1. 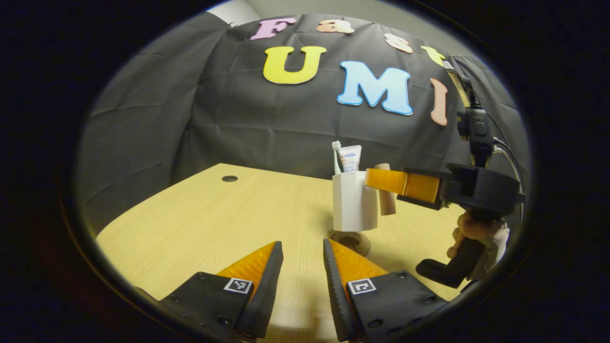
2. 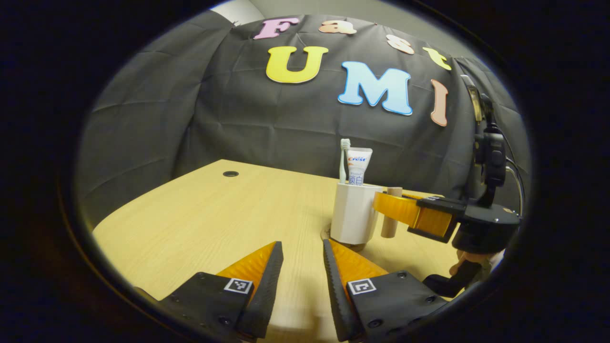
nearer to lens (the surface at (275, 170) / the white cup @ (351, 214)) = the white cup @ (351, 214)
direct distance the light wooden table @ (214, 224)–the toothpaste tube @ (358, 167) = 32.2cm
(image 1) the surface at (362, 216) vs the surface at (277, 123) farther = the surface at (277, 123)
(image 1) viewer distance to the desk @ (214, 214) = 32.3cm
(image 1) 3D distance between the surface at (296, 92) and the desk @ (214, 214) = 75.9cm
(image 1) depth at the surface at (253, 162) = 82.4cm
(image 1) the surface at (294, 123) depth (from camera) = 75.4cm
